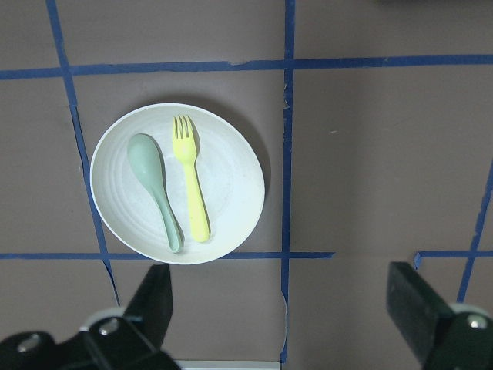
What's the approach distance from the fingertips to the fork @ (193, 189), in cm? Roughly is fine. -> 26 centimetres.
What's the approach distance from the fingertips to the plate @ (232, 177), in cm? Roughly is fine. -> 27 centimetres.
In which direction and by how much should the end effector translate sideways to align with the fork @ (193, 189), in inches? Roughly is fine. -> Left 3 inches.
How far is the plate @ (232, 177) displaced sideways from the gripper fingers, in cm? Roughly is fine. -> Left 4 centimetres.
